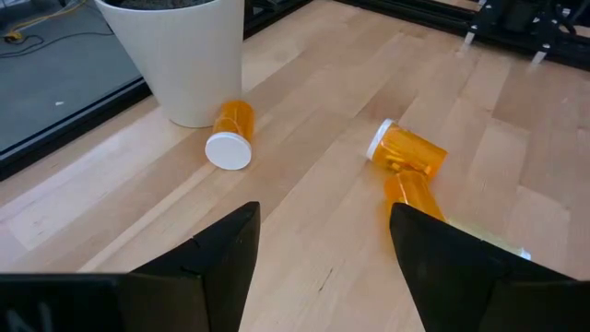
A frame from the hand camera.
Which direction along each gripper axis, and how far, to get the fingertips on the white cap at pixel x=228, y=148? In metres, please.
0.079 meters to the left, 0.026 meters down, 0.185 meters forward

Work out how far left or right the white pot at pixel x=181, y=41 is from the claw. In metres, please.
0.114 meters to the left

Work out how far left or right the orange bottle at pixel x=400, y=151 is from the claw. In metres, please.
0.091 meters to the right

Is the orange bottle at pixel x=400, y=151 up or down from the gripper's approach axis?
down

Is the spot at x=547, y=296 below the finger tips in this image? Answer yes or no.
yes

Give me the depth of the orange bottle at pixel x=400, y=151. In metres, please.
0.295 meters

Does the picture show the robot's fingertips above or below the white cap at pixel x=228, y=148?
below

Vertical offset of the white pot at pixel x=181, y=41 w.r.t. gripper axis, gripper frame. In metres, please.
0.072 meters up

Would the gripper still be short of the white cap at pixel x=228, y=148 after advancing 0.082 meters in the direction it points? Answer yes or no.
yes

